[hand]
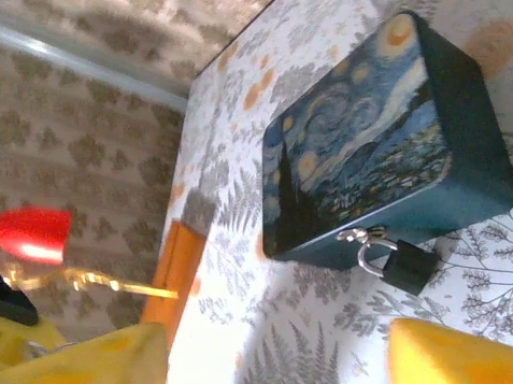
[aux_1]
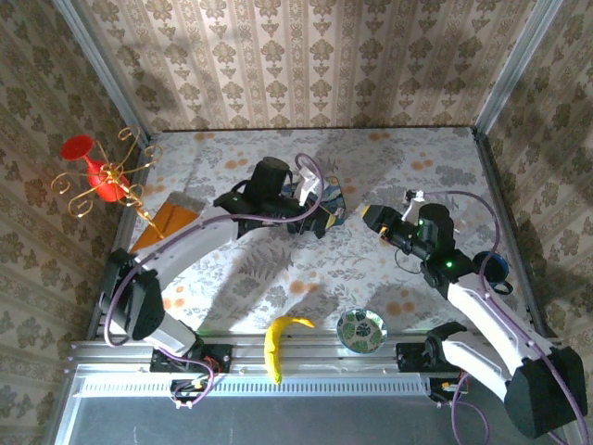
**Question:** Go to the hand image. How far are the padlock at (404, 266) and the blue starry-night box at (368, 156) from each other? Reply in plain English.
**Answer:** That's roughly 80 millimeters.

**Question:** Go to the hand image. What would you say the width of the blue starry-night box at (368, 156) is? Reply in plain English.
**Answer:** roughly 190 millimeters

